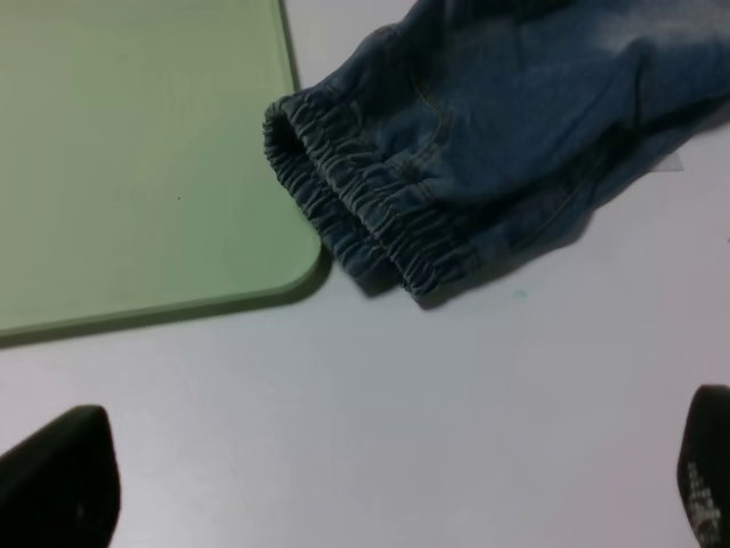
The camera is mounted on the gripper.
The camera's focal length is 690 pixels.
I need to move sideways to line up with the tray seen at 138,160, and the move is 11.5 cm left.
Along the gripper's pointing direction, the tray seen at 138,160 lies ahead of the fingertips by 23.1 cm.
